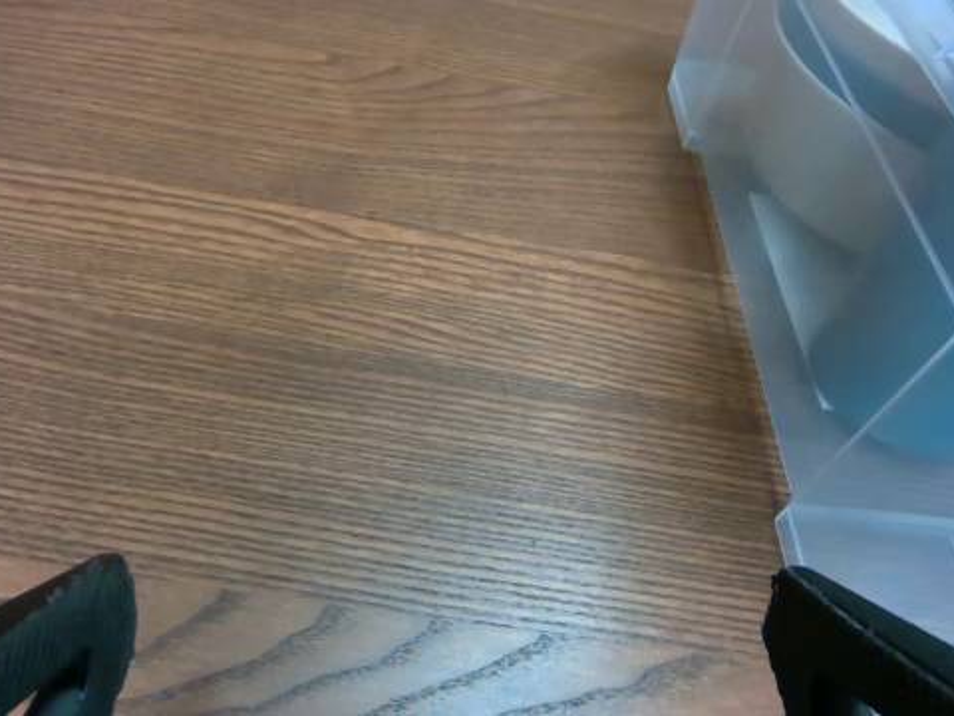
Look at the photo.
[INFO] end effector line-up move for the container at (941,162) (mm; use signs: + is left and down): [-122, -46]
